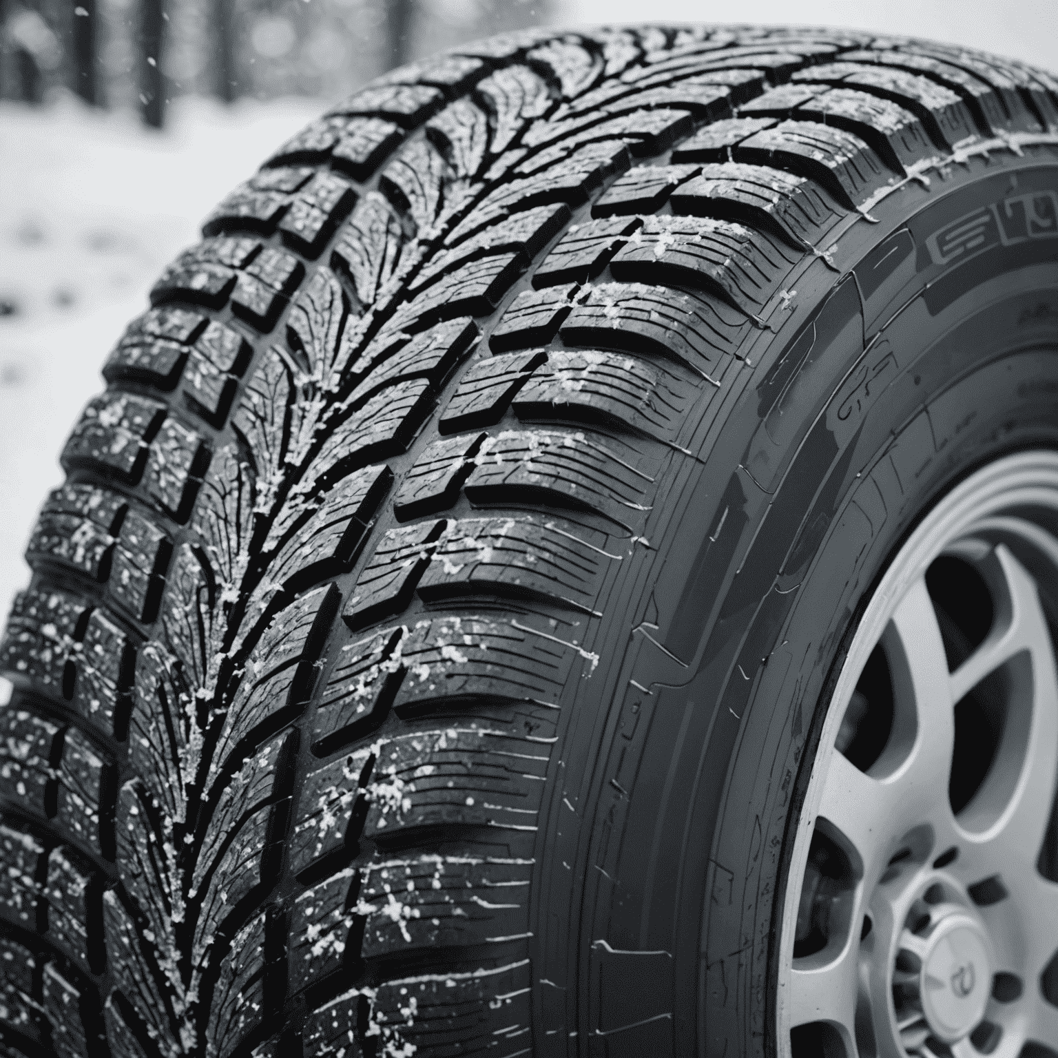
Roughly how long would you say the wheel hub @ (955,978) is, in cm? 6.3
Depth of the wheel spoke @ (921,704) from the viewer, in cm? 77.9
